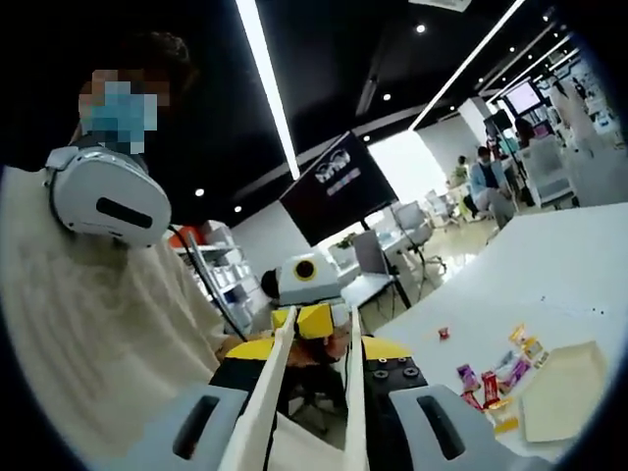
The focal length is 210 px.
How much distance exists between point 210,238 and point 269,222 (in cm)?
182.9

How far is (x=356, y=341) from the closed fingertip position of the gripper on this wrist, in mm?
33

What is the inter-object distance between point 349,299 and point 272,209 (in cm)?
403.7

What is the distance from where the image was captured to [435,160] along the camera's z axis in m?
4.52

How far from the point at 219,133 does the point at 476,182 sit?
3.48 m

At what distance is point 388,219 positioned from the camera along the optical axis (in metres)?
4.59

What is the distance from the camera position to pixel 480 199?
1.85m

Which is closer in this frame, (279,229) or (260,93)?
(260,93)

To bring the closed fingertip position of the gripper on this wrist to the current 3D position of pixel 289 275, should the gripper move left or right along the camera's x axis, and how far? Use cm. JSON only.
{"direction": "left", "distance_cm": 4.7}

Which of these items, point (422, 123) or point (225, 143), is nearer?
point (225, 143)

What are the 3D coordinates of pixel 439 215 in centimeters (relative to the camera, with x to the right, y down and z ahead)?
(267.0, -60.7, 400.1)

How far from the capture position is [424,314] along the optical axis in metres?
0.66

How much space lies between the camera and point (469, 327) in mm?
442

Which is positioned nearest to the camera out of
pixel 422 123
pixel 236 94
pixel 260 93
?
pixel 236 94

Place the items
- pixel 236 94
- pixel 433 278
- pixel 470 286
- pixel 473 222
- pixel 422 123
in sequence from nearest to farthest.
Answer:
pixel 470 286, pixel 236 94, pixel 433 278, pixel 473 222, pixel 422 123

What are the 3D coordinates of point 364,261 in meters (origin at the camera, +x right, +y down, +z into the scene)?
(0.264, 0.106, 1.157)

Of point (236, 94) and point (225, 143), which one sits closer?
point (236, 94)

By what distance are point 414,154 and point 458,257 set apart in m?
3.33

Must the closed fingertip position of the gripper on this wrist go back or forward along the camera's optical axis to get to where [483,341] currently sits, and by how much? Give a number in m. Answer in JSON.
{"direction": "forward", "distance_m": 0.227}

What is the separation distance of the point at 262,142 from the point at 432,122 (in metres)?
4.80

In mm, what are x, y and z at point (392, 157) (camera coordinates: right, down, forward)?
(1862, -2149, 4681)

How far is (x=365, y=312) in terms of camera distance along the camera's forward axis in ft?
9.10

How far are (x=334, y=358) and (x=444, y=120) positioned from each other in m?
6.76

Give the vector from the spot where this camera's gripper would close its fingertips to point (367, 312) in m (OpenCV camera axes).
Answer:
(0.681, 0.919, 2.608)

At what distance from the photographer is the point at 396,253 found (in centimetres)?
262.6

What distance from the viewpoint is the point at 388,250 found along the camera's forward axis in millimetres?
2201

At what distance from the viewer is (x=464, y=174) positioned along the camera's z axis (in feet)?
10.48
